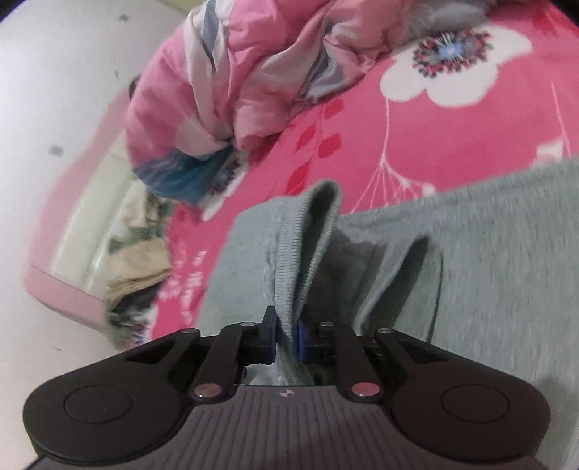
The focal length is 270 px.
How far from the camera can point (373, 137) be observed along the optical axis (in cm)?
30.9

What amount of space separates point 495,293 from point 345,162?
25.1cm

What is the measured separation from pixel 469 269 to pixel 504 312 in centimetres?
3.9

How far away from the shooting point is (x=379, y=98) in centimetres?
33.1

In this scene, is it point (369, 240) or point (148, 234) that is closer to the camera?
point (369, 240)

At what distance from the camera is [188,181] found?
64.7 centimetres

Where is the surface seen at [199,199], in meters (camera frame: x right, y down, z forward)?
(-0.249, -0.138, 0.735)

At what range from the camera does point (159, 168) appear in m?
0.558

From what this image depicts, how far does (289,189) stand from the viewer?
409 mm

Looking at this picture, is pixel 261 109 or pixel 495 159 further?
pixel 261 109

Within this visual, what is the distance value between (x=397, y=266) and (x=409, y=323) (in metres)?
0.040

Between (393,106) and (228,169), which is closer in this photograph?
(393,106)

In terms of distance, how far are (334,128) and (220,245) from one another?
11.69 inches

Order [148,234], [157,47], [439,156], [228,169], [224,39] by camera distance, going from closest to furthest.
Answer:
[439,156], [224,39], [228,169], [148,234], [157,47]

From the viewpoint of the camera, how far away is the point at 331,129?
0.393m

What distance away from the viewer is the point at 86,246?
0.933 metres

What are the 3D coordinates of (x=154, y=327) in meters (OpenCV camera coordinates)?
(-0.343, 0.208, 0.618)

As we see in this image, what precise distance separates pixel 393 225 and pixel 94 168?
133.7cm

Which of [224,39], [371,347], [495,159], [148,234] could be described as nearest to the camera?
[371,347]

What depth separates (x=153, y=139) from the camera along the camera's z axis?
48.0 centimetres

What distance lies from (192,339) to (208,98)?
0.481m

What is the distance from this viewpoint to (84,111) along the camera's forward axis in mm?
1008

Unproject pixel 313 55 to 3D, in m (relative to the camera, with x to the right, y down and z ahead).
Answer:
(0.046, -0.335, 0.384)
